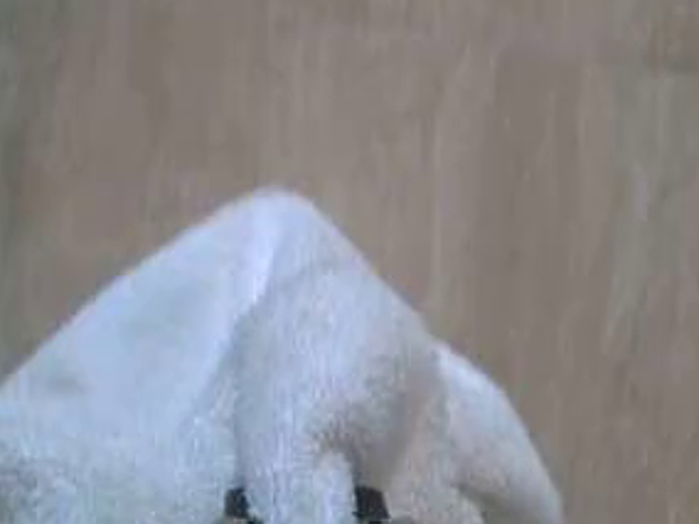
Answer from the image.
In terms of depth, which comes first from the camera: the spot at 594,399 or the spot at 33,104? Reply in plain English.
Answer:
It looks like the spot at 33,104 is nearer.
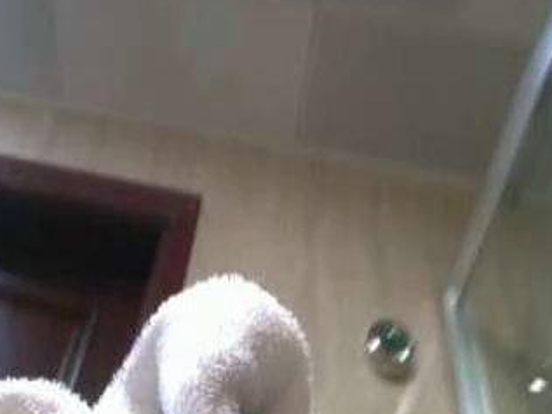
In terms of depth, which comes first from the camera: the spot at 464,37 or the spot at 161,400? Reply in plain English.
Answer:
It looks like the spot at 161,400 is nearer.
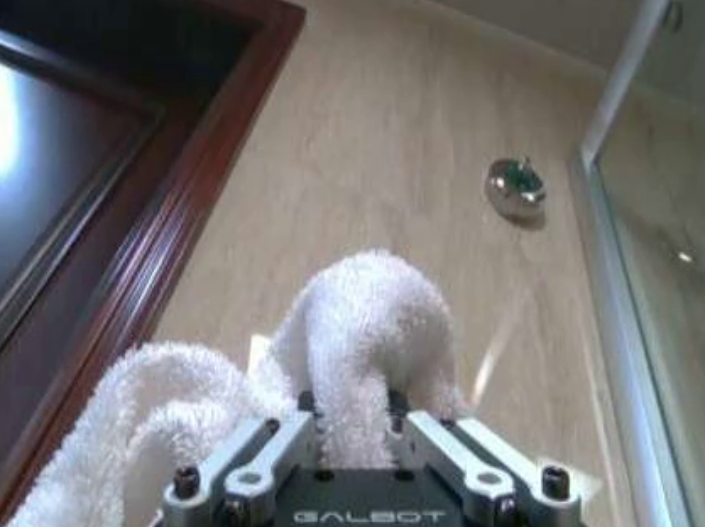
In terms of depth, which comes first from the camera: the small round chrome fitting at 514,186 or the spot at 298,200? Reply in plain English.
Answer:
It looks like the spot at 298,200 is nearer.
